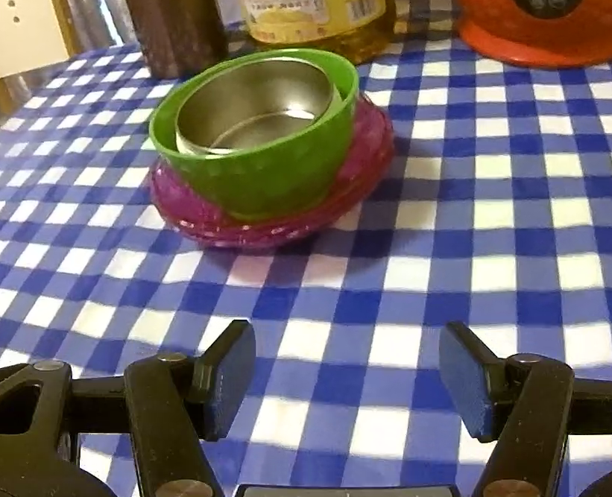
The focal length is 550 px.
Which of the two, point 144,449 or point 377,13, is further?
point 377,13

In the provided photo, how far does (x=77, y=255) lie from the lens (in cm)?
44.5

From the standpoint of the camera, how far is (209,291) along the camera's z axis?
0.38 meters

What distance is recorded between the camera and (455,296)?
0.33 meters

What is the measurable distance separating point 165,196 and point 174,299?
73mm

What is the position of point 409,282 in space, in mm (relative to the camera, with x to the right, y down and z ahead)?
(64, 22, 345)

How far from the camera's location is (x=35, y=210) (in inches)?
19.97

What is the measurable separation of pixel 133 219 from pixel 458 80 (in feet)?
1.08

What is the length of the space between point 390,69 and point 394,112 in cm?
8.4

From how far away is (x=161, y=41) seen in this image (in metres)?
0.64

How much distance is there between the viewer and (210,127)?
1.346 ft

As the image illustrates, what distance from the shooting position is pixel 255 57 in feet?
1.37

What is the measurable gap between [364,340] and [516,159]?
0.644ft

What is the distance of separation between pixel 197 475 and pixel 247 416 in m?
0.24

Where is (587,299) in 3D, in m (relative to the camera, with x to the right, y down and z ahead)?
(0.165, 0.033, 0.298)

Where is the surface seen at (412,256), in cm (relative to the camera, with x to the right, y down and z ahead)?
(6.9, 0.6, 36.0)

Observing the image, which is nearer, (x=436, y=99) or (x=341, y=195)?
(x=341, y=195)

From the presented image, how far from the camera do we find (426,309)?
326 millimetres

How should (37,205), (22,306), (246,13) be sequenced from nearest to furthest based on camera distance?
(22,306), (37,205), (246,13)

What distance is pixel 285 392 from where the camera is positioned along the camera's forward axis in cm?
30.8

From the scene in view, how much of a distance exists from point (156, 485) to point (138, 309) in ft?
1.10

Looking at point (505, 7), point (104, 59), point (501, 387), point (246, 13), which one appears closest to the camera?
point (501, 387)

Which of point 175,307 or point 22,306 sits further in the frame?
point 22,306
